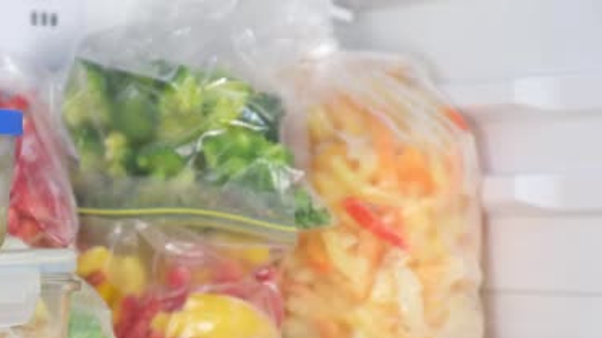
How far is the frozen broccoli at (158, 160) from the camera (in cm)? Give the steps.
Edge pixels: (136, 158), (186, 164)
Physical size ≈ 2.7 cm
Size in the image = √((186 - 136)² + (164 - 158)²) = 50 px
Focal length ≈ 2080 px
Depth = focal length × physical size / size in the image = 2080 × 2.7 / 50 = 112.3 cm
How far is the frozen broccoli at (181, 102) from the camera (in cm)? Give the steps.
Edge pixels: (182, 70), (181, 143)
Physical size ≈ 4.0 cm
Size in the image = √((182 - 181)² + (143 - 70)²) = 73 px
Depth = focal length × physical size / size in the image = 2080 × 4.0 / 73 = 114.0 cm
